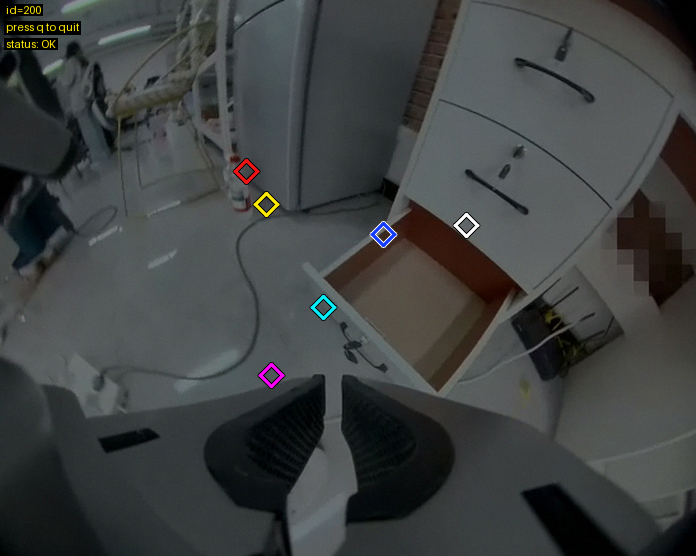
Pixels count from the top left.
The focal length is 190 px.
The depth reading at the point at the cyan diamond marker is 493 millimeters.
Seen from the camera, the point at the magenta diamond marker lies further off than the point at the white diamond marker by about 50 millimeters.
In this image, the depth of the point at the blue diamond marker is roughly 416 millimeters.
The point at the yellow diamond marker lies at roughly 739 millimeters from the camera.
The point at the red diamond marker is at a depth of 785 millimeters.
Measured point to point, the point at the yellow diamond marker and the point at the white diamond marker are 730 millimeters apart.
